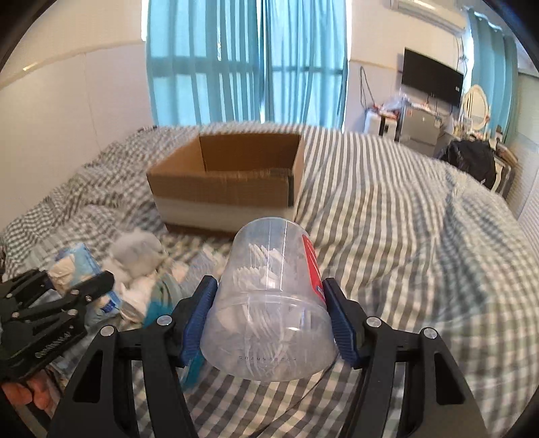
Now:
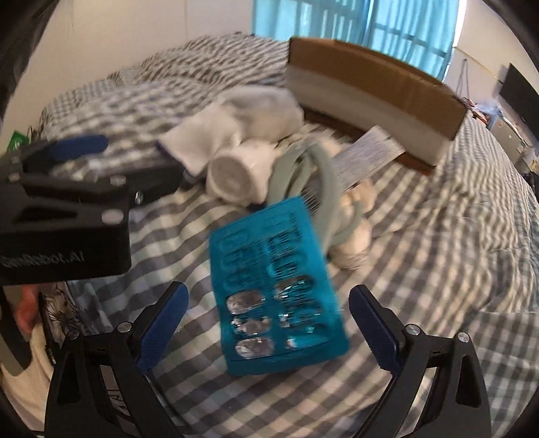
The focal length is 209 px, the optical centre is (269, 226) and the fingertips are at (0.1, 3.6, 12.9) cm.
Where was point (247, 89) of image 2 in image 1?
[121, 244]
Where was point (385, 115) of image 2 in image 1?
[225, 214]
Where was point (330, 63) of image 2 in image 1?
[172, 188]
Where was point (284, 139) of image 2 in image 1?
[155, 269]
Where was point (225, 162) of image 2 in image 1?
[123, 304]
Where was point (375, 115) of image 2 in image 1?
[220, 217]
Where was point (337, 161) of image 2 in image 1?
[185, 283]
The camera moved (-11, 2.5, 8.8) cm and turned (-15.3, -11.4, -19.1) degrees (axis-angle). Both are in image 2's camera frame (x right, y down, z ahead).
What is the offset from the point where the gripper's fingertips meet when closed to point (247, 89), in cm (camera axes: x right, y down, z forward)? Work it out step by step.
Same point in image 1: (121, 244)
Lens distortion: too large to triangulate
Depth ≈ 15.3 cm
Right of the camera ≈ -1.9 cm
Down from the camera ≈ -12.0 cm
From the fingertips = (right, down, depth) - fingertips = (-1.9, -12.0, 15.3) - (0.1, 3.6, 12.9) = (-2.0, -15.6, 2.4) cm
Would the fingertips close on that exact spot? no
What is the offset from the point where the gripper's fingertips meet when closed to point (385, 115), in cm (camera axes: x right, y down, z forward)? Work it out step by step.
Same point in image 1: (225, 214)
Lens distortion: too large to triangulate
Depth ≈ 17.7 cm
Right of the camera ≈ 12.7 cm
Down from the camera ≈ -12.0 cm
From the fingertips = (right, down, depth) - fingertips = (12.7, -12.0, 17.7) - (0.1, 3.6, 12.9) = (12.6, -15.6, 4.8) cm
Would the fingertips close on that exact spot? no
